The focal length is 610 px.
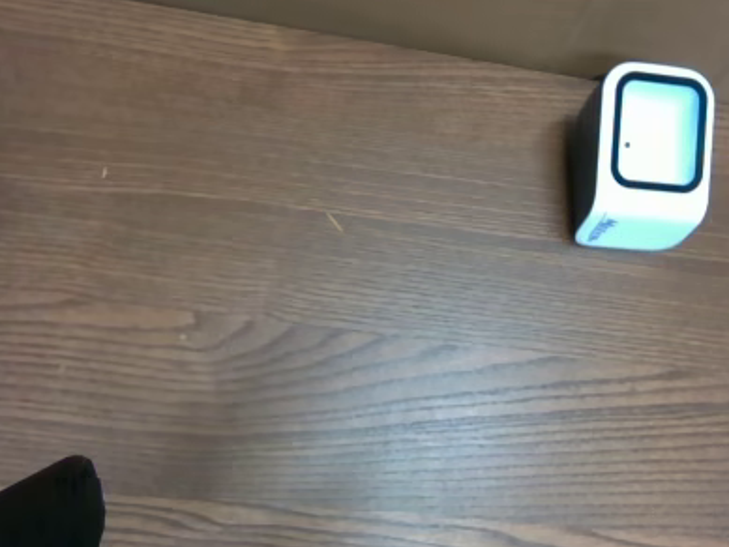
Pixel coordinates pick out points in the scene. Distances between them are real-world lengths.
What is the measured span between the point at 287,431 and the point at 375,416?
0.061 m

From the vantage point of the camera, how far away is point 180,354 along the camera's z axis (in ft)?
1.410

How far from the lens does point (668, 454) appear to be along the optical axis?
432 millimetres

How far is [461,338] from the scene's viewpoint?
448mm

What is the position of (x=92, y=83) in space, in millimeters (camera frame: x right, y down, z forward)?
(-211, -148, 493)

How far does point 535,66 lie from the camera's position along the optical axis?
53.3 centimetres

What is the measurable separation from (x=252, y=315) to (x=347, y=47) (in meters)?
0.246

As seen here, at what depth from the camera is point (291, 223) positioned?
0.467m

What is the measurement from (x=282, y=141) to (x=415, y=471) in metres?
0.270

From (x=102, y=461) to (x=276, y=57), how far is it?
0.334 metres

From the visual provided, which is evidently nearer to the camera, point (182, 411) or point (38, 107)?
point (182, 411)

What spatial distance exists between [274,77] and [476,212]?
0.654 ft

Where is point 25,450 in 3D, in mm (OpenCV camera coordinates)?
(-215, 113, 403)

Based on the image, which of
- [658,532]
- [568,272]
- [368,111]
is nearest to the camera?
[658,532]

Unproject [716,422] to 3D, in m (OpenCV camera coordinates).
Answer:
(0.270, 0.114, 0.442)

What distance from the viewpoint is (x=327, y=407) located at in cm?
42.5

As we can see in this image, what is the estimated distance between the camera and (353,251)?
46.4 centimetres

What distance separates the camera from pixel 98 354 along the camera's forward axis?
1.397ft

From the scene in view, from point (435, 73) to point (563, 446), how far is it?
1.057 ft

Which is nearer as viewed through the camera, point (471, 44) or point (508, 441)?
point (508, 441)

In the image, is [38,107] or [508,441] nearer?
[508,441]

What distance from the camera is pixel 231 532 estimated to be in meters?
0.396

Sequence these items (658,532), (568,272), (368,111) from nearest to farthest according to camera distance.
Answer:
(658,532), (568,272), (368,111)
